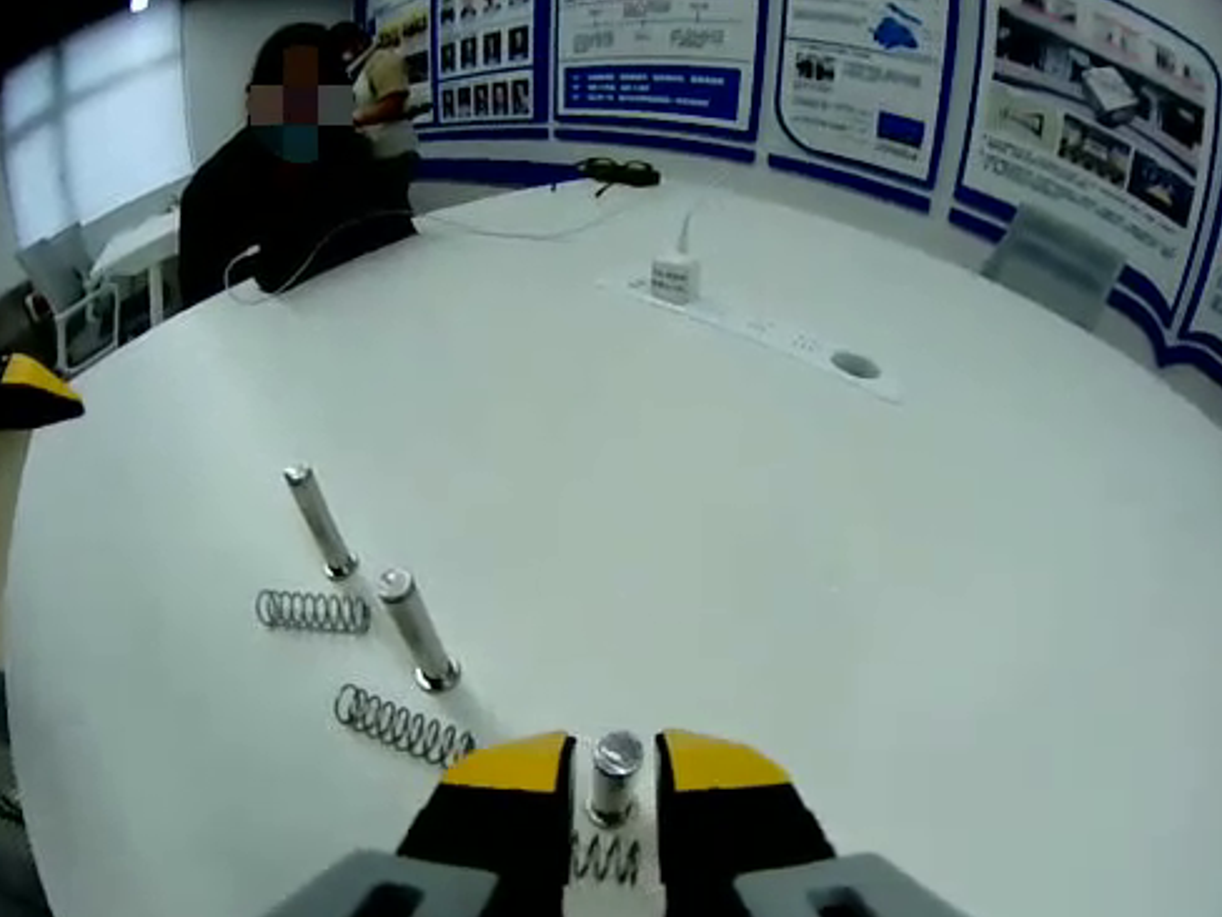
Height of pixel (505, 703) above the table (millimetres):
0
